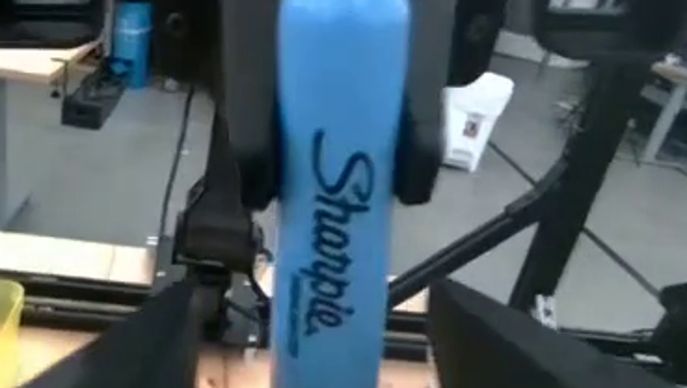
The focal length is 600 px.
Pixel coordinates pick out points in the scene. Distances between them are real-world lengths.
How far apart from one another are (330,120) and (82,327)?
62.6cm

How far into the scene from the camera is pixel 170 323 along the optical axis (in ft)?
0.267

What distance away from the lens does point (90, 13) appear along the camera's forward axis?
0.156m

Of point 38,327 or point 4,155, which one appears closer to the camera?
point 38,327

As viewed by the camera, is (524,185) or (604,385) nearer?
(604,385)

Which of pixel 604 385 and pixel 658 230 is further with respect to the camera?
pixel 658 230

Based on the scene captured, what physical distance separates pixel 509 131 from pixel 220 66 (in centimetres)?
507.0

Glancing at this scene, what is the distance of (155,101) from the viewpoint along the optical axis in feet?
13.349

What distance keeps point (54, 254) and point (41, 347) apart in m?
0.170

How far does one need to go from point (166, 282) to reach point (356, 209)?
63.9 centimetres

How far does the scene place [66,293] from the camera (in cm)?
64.6

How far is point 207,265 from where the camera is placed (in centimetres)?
62.2

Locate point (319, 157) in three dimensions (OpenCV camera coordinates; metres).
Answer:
(-0.003, -0.005, 0.081)

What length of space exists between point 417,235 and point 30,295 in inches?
98.35

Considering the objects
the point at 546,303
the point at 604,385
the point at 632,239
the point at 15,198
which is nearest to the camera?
the point at 604,385

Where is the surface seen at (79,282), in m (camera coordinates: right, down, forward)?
(-0.304, 0.102, 0.659)

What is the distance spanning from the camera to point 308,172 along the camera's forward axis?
0.268 feet

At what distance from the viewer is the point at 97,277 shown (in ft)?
2.274

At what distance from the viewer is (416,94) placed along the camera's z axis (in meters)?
0.086

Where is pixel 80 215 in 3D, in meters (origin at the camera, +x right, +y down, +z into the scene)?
(-1.131, 0.092, 2.474)

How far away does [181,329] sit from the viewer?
0.083m

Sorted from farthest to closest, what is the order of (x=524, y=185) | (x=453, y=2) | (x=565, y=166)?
1. (x=524, y=185)
2. (x=565, y=166)
3. (x=453, y=2)
